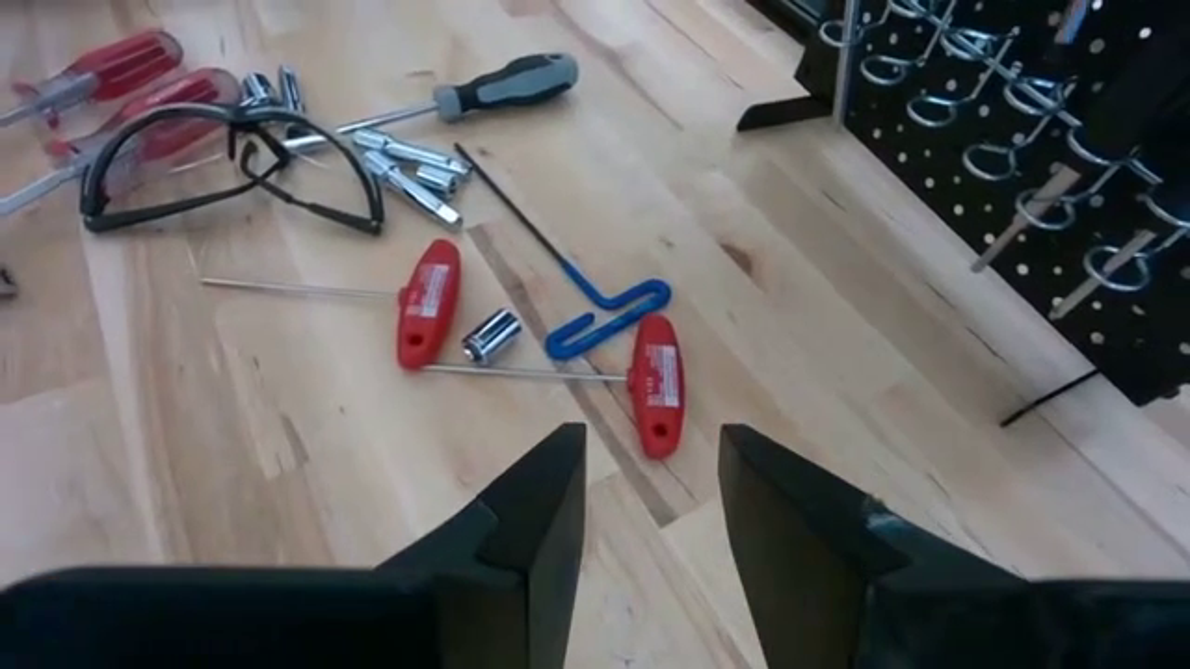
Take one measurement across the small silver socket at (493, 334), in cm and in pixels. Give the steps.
Physical span ≈ 3.1 cm
Opposite edges: (469, 357), (516, 314)
Span in the image = √((516 - 469)² + (357 - 314)²) = 64 px
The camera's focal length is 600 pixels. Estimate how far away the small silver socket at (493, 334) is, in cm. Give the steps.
Distance = focal length · physical span / span in the image = 600 · 3.1 / 64 = 29.1 cm
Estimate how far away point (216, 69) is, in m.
0.358
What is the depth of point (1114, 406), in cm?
33.1
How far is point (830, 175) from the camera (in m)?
0.419
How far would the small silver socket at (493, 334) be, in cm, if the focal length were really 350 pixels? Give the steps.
Distance = focal length · physical span / span in the image = 350 · 3.1 / 64 = 17.0 cm
